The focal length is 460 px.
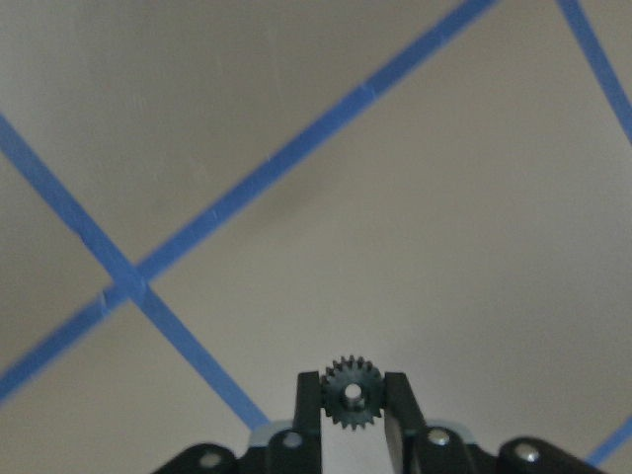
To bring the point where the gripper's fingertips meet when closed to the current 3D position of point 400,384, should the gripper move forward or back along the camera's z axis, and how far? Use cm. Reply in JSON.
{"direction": "back", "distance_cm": 2.2}

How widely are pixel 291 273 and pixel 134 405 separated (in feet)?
0.32

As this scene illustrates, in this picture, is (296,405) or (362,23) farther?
(362,23)

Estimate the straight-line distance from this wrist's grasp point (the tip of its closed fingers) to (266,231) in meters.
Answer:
0.09

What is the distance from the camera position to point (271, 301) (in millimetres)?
218

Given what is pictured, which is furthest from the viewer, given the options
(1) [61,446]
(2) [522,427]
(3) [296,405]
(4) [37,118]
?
(2) [522,427]

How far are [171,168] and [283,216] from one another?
0.05 metres

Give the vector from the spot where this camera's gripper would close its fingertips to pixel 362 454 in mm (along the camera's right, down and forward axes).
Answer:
(11, 55, 77)

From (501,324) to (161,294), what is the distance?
0.17m

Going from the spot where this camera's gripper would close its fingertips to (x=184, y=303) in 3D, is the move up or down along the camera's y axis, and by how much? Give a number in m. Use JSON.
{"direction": "up", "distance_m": 0.027}

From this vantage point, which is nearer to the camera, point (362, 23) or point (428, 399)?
point (362, 23)

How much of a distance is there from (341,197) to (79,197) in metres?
0.12

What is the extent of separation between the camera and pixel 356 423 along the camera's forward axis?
0.14 meters

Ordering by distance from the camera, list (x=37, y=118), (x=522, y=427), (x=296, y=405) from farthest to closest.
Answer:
1. (x=522, y=427)
2. (x=37, y=118)
3. (x=296, y=405)

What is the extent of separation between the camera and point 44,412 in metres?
0.21

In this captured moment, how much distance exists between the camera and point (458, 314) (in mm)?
235

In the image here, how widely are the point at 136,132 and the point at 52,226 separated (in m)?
0.05

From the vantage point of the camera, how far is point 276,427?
0.392ft

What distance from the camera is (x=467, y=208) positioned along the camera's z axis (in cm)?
22.7

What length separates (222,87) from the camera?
0.657 ft

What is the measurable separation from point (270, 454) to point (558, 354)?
20.1cm

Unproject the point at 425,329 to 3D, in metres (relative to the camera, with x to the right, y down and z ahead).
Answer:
(0.054, 0.047, 0.233)

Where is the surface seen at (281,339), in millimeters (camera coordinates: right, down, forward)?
(-17, 49, 222)

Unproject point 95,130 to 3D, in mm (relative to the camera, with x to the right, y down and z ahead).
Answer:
(-95, -45, 195)

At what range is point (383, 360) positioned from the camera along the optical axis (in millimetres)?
232

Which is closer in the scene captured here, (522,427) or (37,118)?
(37,118)

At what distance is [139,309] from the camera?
0.686 ft
